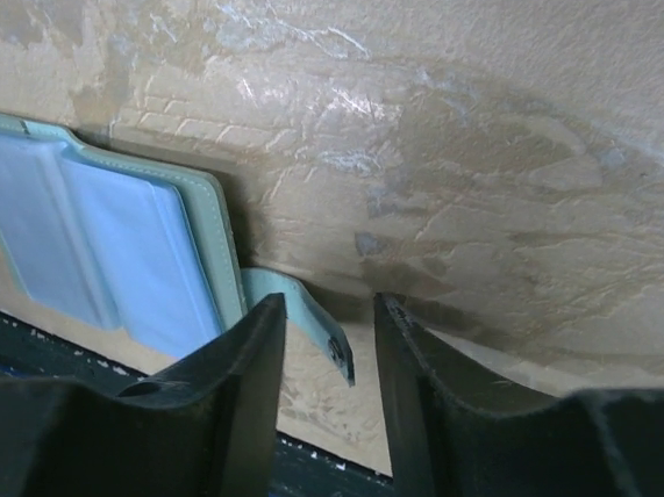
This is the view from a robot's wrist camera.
Estimate the camera's range to pixel 390,303. I need it in mm. Number only. 135
Has pixel 588,121 got more than 200 mm of space between it and the camera? (Y/N) N
In this picture, how far from the camera is pixel 423,131, in mm? Number only. 114
What depth would a depth sensor at the camera report for pixel 322,339, in mm? Number only. 151
Please tell me whether pixel 372,256 or pixel 118,368 is farther from the camera. pixel 118,368
